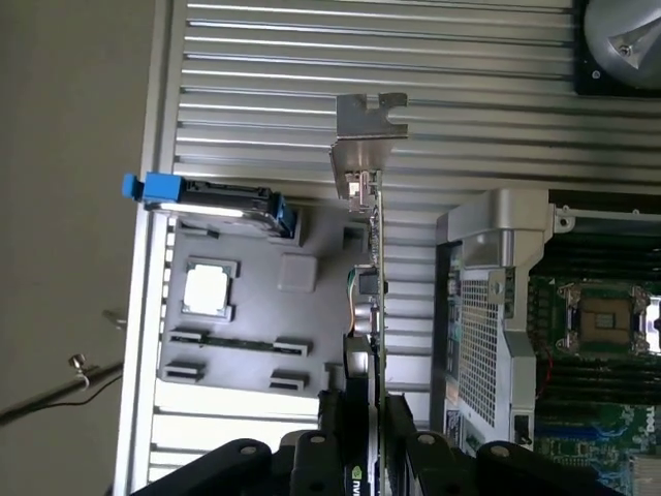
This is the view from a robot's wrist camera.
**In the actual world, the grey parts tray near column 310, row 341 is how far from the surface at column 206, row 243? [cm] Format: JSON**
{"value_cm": 15.7}

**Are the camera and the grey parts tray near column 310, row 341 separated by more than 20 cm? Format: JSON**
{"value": true}

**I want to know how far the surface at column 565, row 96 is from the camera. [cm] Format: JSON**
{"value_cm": 46.7}

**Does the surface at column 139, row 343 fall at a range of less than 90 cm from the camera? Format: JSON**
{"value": true}

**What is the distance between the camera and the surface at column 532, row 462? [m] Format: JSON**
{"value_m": 0.097}

